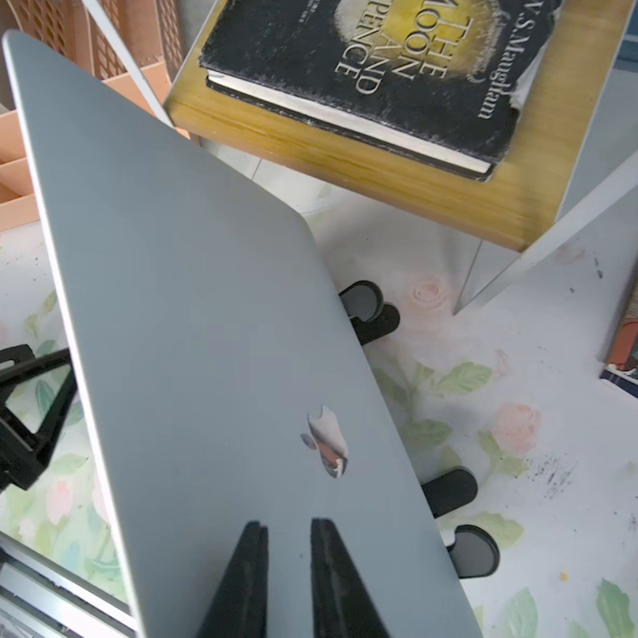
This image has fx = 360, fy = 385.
Looking at this photo, what's the depth of the dark book at [411, 76]? A rough figure will do. Maybe 24 centimetres.
Relative to my fingertips, how far to the side is the dark book at [411, 76]? A rough figure will do. My estimate is 9 centimetres right.
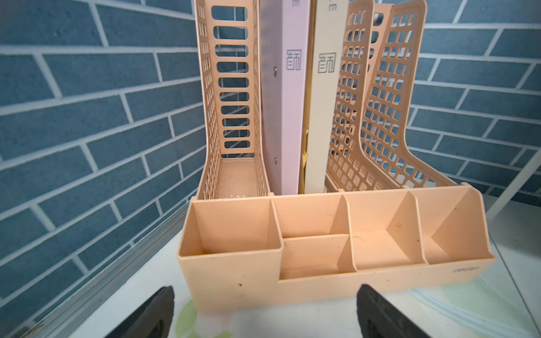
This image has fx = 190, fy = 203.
Looking at this photo, what's the depth of the peach file organizer at [262, 257]? A rough figure will do. Maybe 16 centimetres.
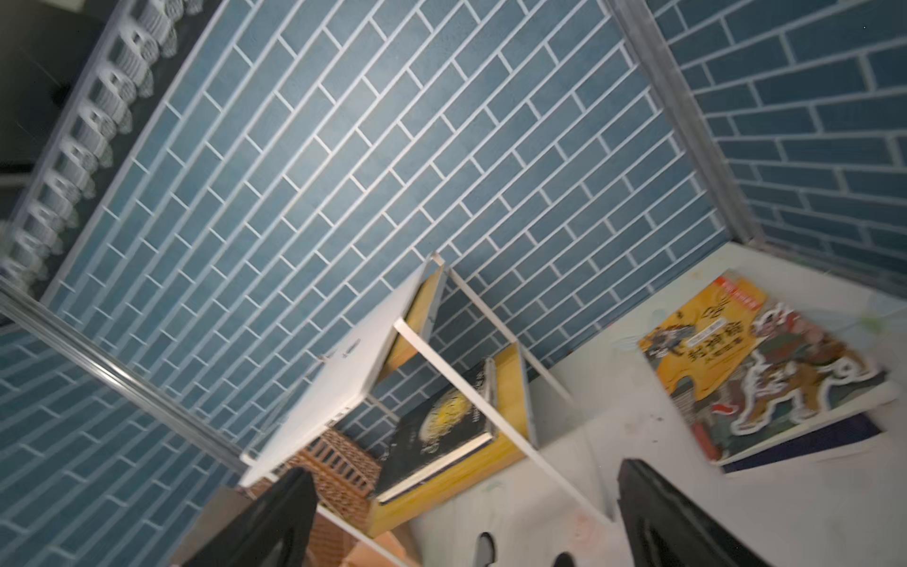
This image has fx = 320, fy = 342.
Looking at this photo, what's the depth of the dark book at [445, 430]? A rough figure will do. Maybe 46 centimetres.
